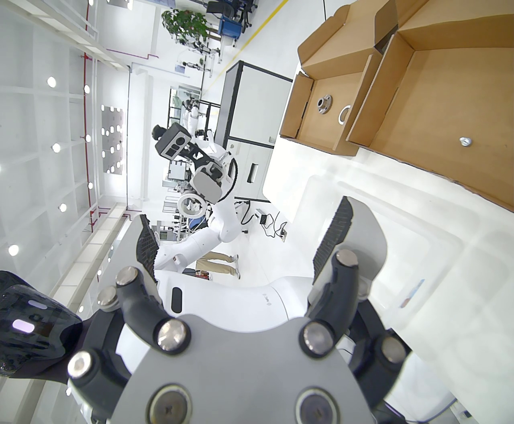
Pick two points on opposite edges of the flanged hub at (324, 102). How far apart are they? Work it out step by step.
Physical size ≈ 5.7 cm
Endpoints: (319, 113), (328, 95)
Size in the image = √((328 - 319)² + (113 - 95)²) = 20 px
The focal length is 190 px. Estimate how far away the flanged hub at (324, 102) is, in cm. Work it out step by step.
Distance = focal length × physical size / size in the image = 190 × 5.7 / 20 = 54.1 cm
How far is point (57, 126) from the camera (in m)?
3.786
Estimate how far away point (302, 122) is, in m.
0.696
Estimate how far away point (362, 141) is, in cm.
41.8
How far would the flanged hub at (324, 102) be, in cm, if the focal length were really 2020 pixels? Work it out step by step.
Distance = focal length × physical size / size in the image = 2020 × 5.7 / 20 = 575.7 cm
